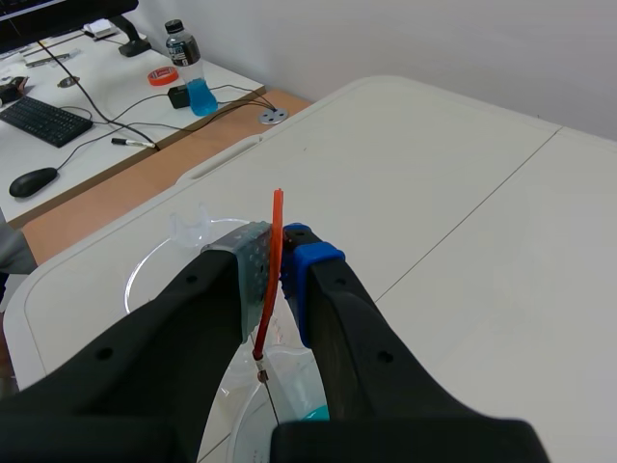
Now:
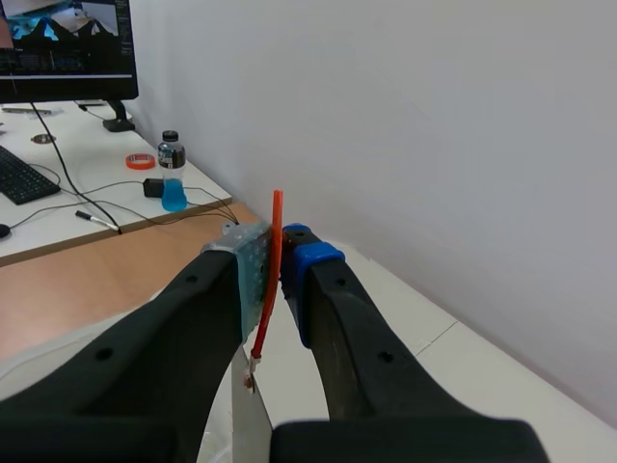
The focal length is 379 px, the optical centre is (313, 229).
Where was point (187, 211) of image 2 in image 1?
[219, 111]
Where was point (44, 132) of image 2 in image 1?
[67, 75]
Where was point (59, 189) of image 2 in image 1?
[91, 123]
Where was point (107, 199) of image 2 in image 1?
[138, 120]
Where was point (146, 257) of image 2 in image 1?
[187, 165]
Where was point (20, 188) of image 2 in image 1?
[57, 131]
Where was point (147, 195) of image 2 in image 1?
[175, 106]
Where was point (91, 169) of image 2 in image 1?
[117, 97]
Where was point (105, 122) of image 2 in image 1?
[121, 48]
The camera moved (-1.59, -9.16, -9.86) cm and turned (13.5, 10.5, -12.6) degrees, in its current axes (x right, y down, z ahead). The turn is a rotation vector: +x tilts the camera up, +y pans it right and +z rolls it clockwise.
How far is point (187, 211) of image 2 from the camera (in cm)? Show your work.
Match in image 1: (219, 111)
Lens distortion: small
With the camera's turn undone = (219, 111) rotated by (-13.5, -10.5, 12.6) degrees = (167, 174)
Parallax in y = 174 - 211 = -37 px
Pixels from centre = 174 - 229 = -55 px
Depth = (focal length * move down - pixels from centre * move ahead) / parallax = (379 * (-9.16) - (-55) * (-9.86)) / (-37) = (-3471.64 - 542.3) / (-37) = -4013.94 / (-37) = 108.5 cm
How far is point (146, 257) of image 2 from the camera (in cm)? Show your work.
Match in image 1: (187, 165)
Lens distortion: small
With the camera's turn undone = (187, 165) rotated by (-13.5, -10.5, 12.6) degrees = (117, 218)
Parallax in y = 218 - 257 = -39 px
Pixels from centre = 218 - 229 = -11 px
Depth = (focal length * move down - pixels from centre * move ahead) / parallax = (379 * (-9.16) - (-11) * (-9.86)) / (-39) = (-3471.64 - 108.46) / (-39) = -3580.1 / (-39) = 91.8 cm
